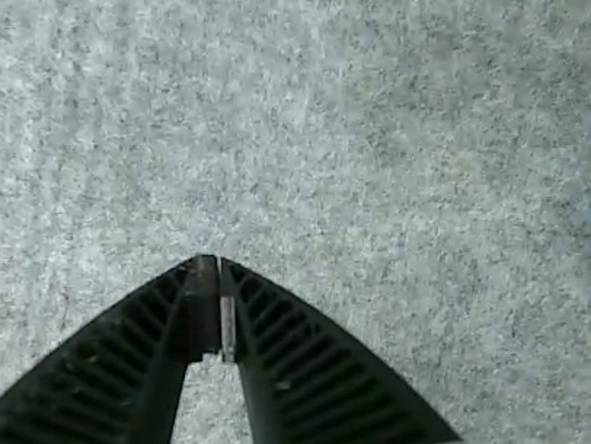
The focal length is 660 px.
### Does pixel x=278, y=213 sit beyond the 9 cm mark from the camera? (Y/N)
Y

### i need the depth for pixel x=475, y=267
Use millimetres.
about 206 mm

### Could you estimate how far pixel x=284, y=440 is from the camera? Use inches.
about 3.5 in

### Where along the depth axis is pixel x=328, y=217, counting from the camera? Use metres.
about 0.197 m

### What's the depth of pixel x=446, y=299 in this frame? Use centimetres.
about 20.9 cm

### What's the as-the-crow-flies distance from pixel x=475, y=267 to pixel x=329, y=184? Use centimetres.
about 5.1 cm

